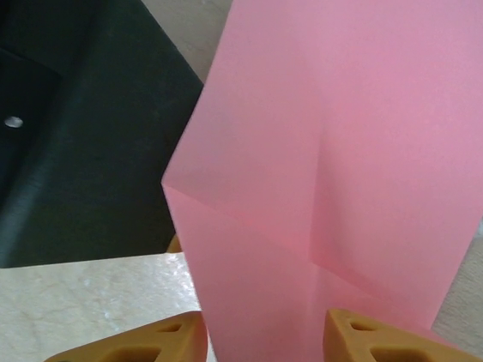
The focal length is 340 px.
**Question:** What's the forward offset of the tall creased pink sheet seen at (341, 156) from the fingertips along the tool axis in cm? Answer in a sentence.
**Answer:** In the gripper's forward direction, the gap from the tips to the tall creased pink sheet seen at (341, 156) measures 3.8 cm.

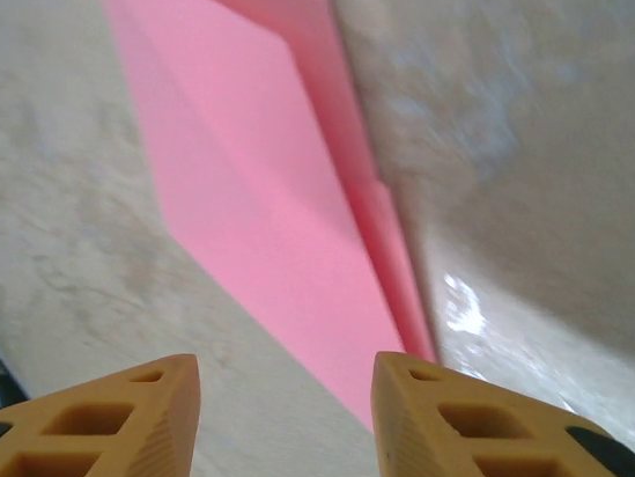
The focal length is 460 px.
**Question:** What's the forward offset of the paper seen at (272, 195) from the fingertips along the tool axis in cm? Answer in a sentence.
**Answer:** In the gripper's forward direction, the gap from the tips to the paper seen at (272, 195) measures 6.4 cm.

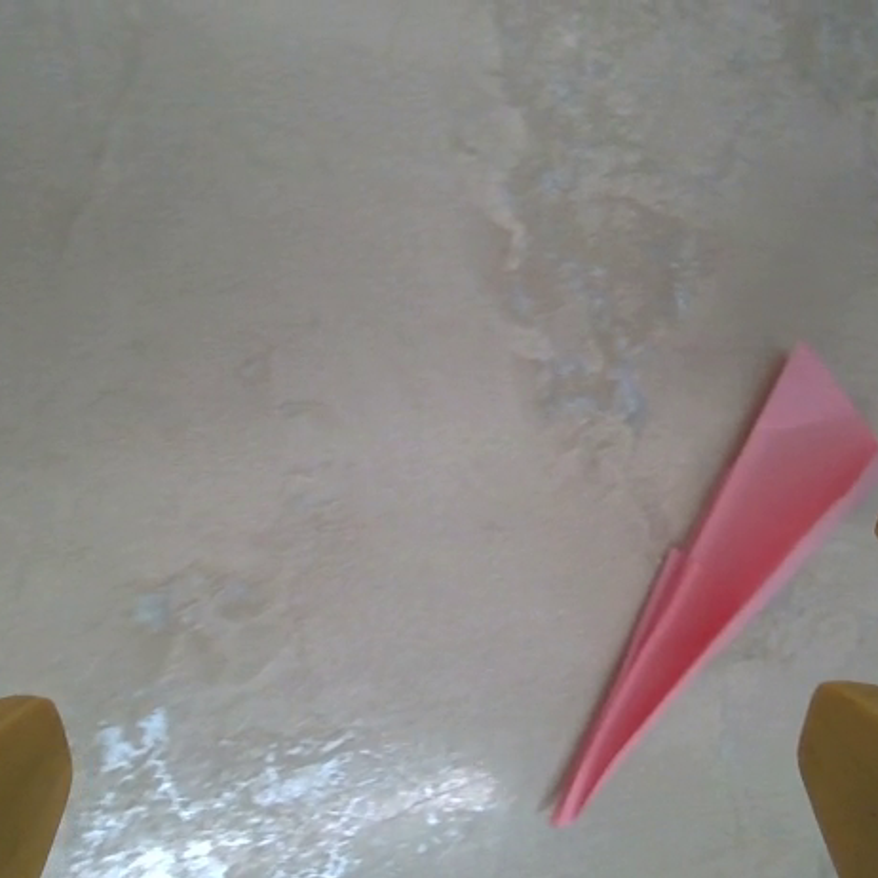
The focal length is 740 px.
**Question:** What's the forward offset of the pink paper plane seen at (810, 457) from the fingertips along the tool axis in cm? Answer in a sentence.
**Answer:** In the gripper's forward direction, the gap from the tips to the pink paper plane seen at (810, 457) measures 19.2 cm.

